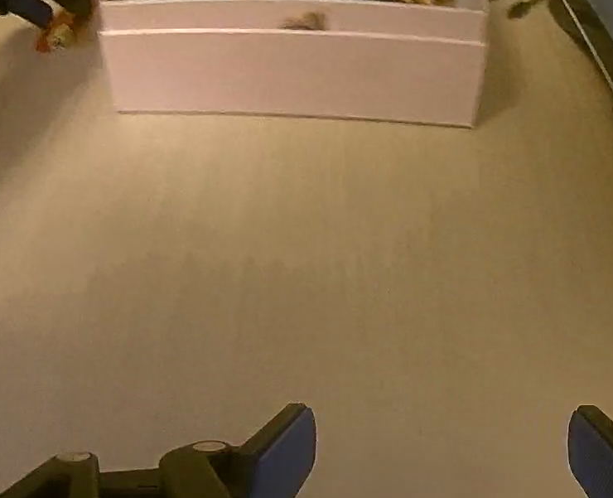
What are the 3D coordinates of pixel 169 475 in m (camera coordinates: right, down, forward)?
(-0.021, 0.032, 0.085)

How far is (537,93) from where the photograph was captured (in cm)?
34.2

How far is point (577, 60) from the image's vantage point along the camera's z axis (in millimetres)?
372

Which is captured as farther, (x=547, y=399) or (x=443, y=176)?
(x=443, y=176)

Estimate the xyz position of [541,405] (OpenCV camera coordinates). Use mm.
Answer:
(83, 57, 206)

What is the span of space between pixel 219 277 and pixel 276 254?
26 mm

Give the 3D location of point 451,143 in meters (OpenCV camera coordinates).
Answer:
(0.073, -0.054, 0.308)

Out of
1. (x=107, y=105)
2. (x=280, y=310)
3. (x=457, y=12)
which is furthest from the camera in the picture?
(x=107, y=105)

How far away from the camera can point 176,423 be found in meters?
0.209

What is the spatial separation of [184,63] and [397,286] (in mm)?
161

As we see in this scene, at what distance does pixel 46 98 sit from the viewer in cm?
35.3

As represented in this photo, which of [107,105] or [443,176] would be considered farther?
[107,105]

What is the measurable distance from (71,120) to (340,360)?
0.719 feet

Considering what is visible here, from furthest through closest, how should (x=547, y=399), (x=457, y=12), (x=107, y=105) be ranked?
(x=107, y=105) → (x=457, y=12) → (x=547, y=399)

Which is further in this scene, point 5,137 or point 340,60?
point 5,137

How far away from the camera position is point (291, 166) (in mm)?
299

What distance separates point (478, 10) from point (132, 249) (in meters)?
0.202

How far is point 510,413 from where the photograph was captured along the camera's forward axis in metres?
0.205

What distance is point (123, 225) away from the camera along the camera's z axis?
276mm

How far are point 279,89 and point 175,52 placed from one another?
0.058 metres

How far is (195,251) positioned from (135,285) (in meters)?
0.030

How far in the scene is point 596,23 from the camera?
0.337 meters

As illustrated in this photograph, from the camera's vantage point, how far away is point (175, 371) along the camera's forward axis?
223mm
